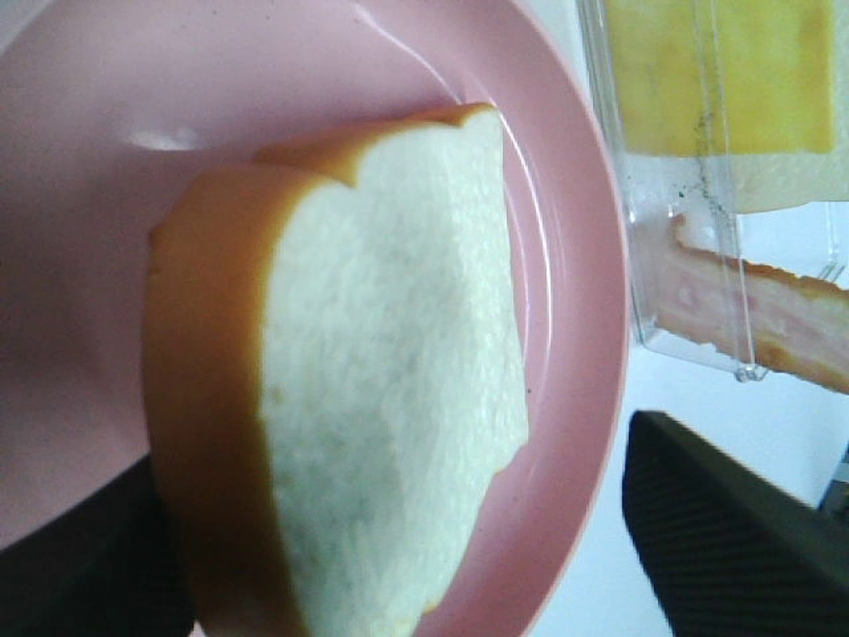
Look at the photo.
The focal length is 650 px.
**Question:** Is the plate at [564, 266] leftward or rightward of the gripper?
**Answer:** Right.

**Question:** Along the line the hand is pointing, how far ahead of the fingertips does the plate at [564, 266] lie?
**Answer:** 116 millimeters.

